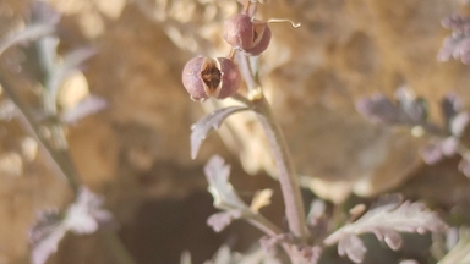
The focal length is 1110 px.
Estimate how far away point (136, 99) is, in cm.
16.4
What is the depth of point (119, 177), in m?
0.175
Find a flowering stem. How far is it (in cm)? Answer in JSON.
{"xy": [300, 260], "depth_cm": 12.3}
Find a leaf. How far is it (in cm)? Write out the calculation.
Pixel: (384, 226)
Edge pixels: (324, 243), (432, 212)
Span in the image = √((432 - 324)² + (243 - 212)²) = 112 px
Physical span ≈ 1.2 cm
Distance from the camera = focal length · physical span / span in the image = 1110 · 1.2 / 112 = 11.9 cm
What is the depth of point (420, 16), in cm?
15.7
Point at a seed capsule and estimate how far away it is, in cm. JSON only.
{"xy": [211, 77], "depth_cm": 10.2}
